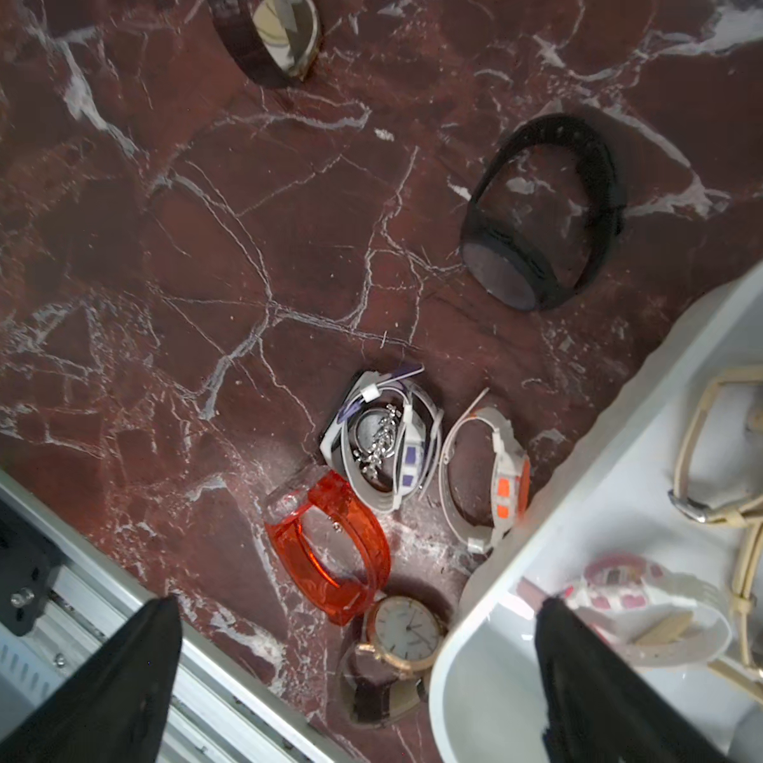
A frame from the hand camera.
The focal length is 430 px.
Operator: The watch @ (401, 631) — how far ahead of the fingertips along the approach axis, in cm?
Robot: Approximately 8.1 cm.
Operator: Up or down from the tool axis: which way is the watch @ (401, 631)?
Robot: It's down in the gripper's frame.
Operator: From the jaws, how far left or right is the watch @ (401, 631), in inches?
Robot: Roughly 1.0 in to the right.
